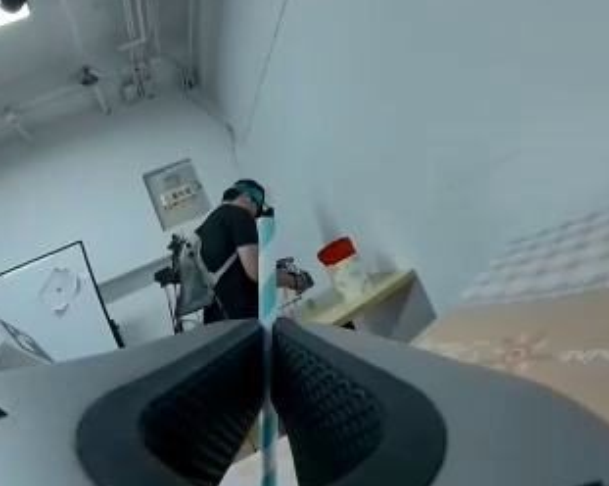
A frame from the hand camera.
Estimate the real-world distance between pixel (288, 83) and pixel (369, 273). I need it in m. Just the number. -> 1.18
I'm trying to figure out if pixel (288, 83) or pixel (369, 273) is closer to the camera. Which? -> pixel (288, 83)
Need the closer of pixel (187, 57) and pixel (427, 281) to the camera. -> pixel (427, 281)
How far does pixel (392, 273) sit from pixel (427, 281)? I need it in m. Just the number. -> 0.20
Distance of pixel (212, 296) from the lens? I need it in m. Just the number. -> 1.16
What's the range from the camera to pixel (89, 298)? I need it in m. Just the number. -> 1.66
